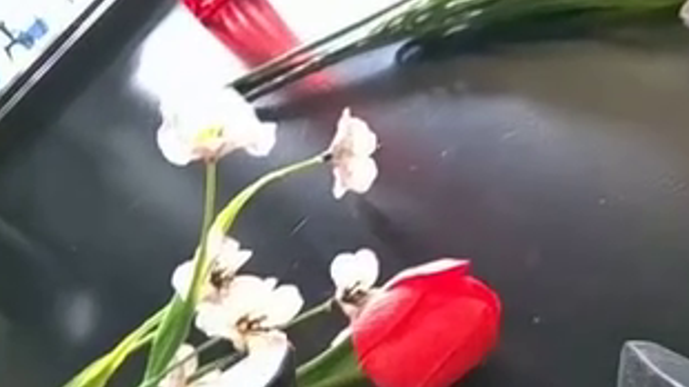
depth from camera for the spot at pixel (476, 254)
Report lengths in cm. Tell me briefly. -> Roughly 24.8 cm.
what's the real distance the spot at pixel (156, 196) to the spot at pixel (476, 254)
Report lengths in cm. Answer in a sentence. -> I'd say 22.4 cm.
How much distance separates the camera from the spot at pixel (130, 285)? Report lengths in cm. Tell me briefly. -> Approximately 36.6 cm.
